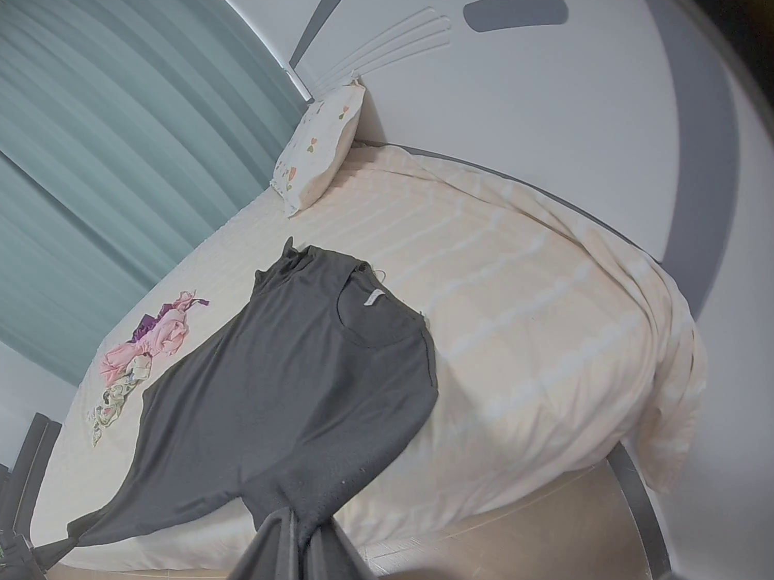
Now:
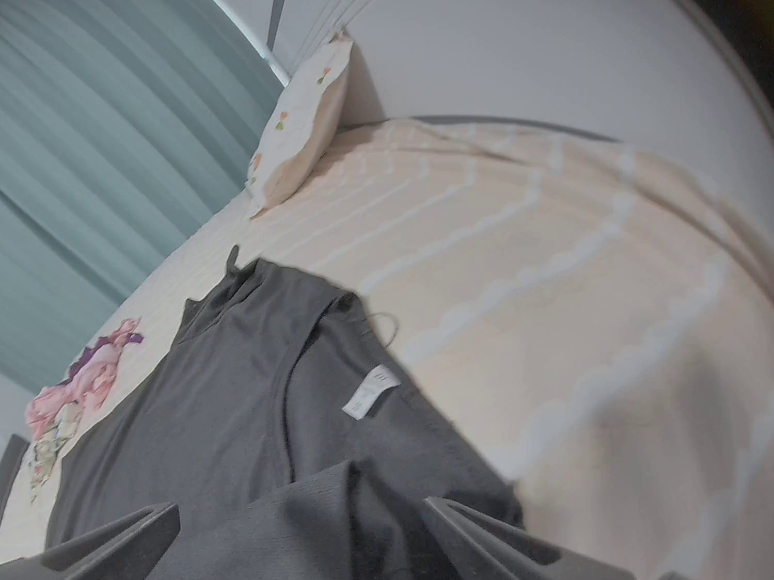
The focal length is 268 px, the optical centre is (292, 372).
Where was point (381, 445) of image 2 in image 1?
[379, 312]
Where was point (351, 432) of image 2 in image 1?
[370, 315]
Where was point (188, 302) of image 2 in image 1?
[258, 273]
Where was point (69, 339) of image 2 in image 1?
[96, 323]
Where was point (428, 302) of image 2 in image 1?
[398, 265]
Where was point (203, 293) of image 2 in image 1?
[265, 267]
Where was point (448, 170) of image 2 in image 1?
[420, 194]
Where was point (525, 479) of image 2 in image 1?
[428, 313]
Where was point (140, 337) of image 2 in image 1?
[205, 301]
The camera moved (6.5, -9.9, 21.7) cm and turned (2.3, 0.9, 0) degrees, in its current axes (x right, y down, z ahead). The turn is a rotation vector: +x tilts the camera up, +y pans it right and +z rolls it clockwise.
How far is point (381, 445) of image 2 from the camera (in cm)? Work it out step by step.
Same point in image 1: (379, 312)
Lens distortion: small
Without the rotation = (379, 312) rotated by (-2.3, -0.9, 0) degrees = (374, 323)
Parallax in y = 323 − 445 = -122 px
Pixels from centre = 323 − 372 = -49 px
Depth = (focal length × move down − pixels from centre × move ahead) ÷ parallax = (268 × (-9.9) − (-49) × 21.7) ÷ (-122) = (-2653.2 − (-1063.3)) ÷ (-122) = -1589.9 ÷ (-122) = 13.0 cm
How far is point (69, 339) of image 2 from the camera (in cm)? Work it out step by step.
Same point in image 1: (96, 323)
Lens distortion: too large to triangulate
Depth by eye ≈ 167.0 cm
